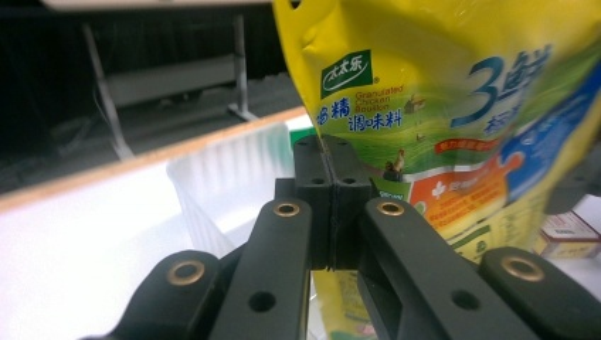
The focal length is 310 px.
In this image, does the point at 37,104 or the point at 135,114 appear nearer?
the point at 37,104

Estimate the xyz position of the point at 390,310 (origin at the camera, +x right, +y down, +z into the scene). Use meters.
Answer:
(0.020, 0.032, 0.069)

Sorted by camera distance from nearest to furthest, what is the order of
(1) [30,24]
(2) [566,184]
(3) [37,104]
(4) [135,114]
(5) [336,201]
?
(5) [336,201]
(2) [566,184]
(1) [30,24]
(3) [37,104]
(4) [135,114]

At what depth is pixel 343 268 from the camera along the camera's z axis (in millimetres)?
92

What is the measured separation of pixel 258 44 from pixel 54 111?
3.961 feet

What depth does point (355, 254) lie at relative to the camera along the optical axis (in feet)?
0.295

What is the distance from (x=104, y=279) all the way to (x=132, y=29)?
5.655 ft

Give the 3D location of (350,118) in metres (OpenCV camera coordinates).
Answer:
(0.020, -0.020, 0.121)

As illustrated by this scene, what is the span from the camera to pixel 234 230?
0.302 meters

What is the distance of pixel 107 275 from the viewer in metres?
0.256

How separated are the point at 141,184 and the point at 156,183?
0.017 metres

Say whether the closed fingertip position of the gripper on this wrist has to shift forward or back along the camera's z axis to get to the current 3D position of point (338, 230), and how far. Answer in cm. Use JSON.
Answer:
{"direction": "back", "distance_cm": 2.0}

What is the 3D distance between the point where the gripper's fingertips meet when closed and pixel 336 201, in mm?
27

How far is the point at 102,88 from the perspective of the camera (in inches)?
55.92

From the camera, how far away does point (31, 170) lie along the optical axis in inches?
56.61

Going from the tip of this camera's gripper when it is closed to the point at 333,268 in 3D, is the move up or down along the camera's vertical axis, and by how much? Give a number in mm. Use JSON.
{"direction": "down", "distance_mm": 34}

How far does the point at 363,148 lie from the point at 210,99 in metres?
2.225

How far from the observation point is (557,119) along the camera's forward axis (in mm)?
141

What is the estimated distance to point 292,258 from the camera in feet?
0.199

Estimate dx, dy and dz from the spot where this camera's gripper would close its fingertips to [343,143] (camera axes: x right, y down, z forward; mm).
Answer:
(11, -5, 6)

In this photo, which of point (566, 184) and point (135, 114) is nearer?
point (566, 184)

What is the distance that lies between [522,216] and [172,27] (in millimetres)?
1986

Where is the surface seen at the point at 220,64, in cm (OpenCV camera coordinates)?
(-51.5, -68.0, 197.0)

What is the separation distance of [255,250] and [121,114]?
84.73 inches

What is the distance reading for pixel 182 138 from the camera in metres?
1.741

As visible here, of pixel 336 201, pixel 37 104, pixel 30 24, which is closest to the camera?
pixel 336 201

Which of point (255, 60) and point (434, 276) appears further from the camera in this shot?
point (255, 60)
